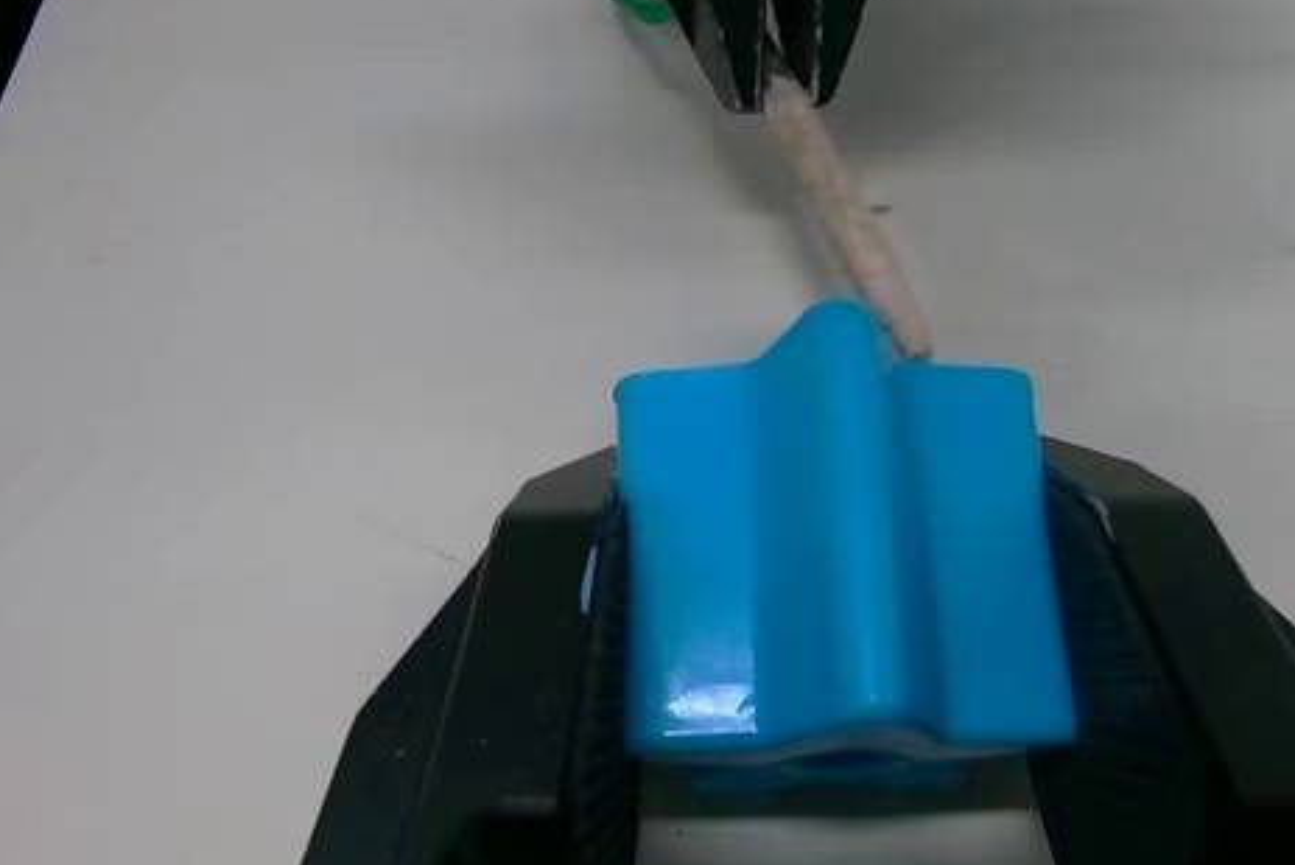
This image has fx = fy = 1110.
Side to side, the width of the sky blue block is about 0.029 m.
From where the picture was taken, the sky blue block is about 0.069 m away.
